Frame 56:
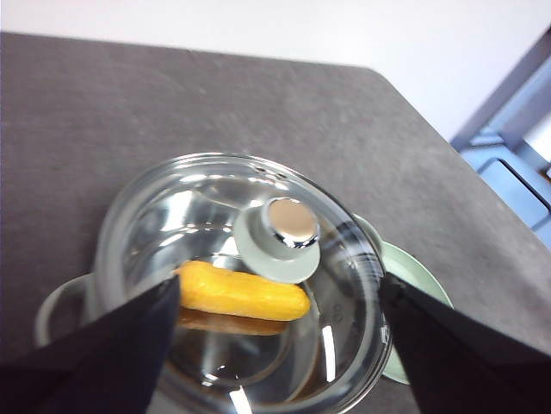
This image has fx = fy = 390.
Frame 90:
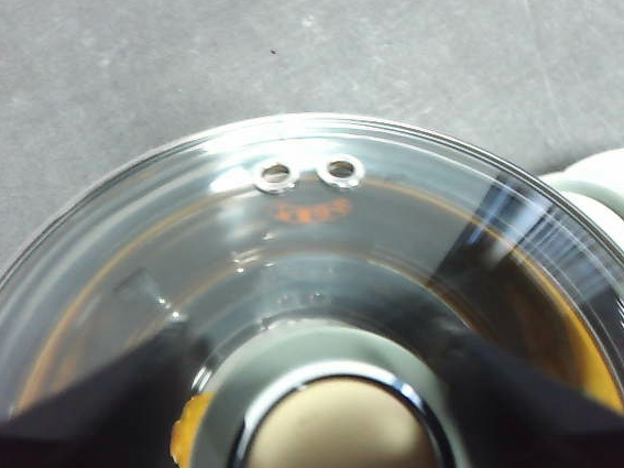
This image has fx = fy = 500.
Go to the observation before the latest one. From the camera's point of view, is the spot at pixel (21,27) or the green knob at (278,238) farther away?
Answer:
The spot at pixel (21,27).
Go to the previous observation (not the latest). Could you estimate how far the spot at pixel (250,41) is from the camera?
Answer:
32.3 inches.
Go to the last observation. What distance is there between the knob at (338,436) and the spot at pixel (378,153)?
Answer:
3.8 inches.
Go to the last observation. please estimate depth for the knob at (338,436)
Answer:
3.9 inches.
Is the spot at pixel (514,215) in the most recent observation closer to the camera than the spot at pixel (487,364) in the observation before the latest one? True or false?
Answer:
False.
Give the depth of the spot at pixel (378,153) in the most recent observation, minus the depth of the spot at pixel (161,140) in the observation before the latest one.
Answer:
-15.5 inches.
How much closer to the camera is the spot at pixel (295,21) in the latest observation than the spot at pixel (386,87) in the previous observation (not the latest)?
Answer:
25.5 inches.
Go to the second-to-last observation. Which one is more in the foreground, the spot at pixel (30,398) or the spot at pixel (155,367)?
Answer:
The spot at pixel (30,398).
